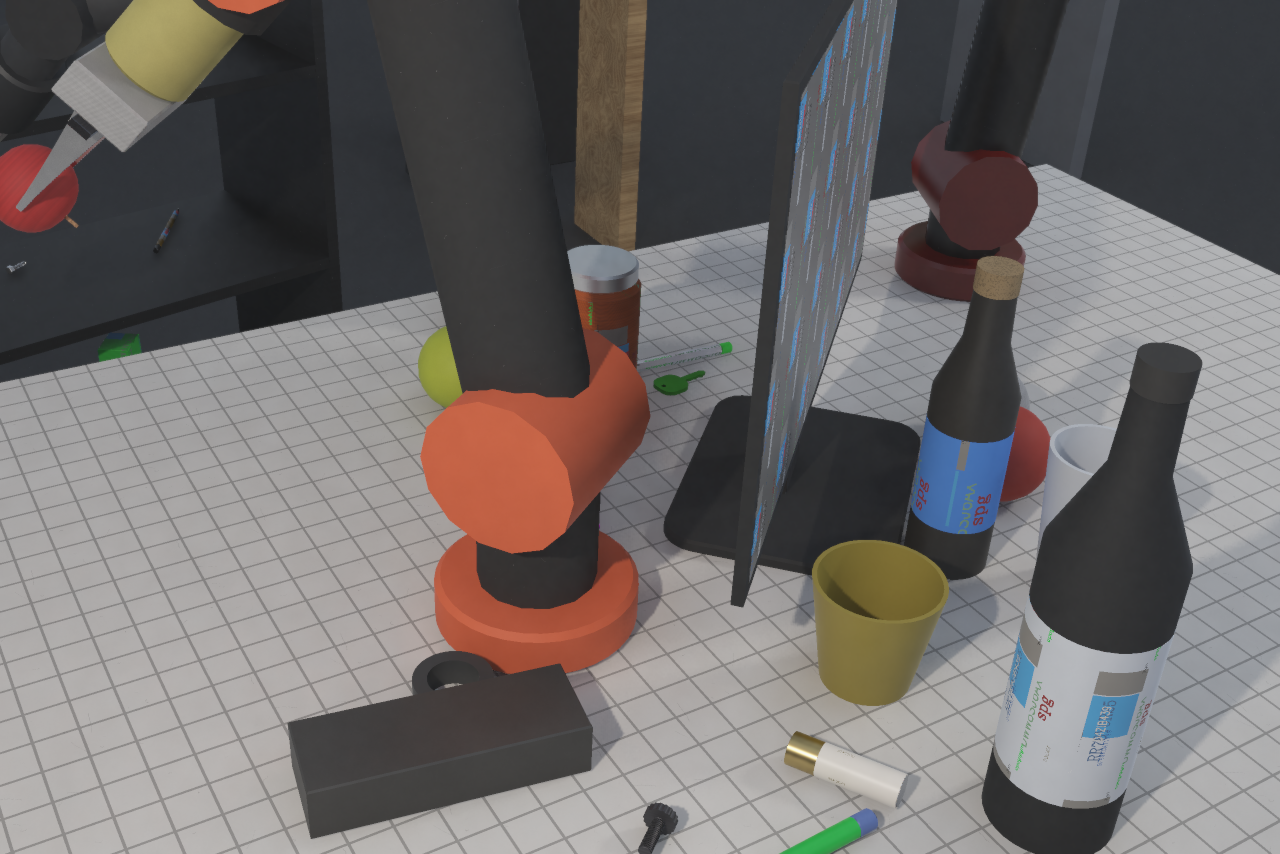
- the cup at (880, 592) camera depth: 95 cm
- line length the bottle at (1097, 628) to the block at (438, 749): 36 cm
- the bottle at (1097, 628) depth value: 74 cm
- 3D dist the monitor at (797, 332) to the cup at (880, 592): 19 cm
- camera range to pixel (624, 590): 95 cm
- pixel (961, 497) or pixel (1049, 99) farther away: Pixel (1049, 99)
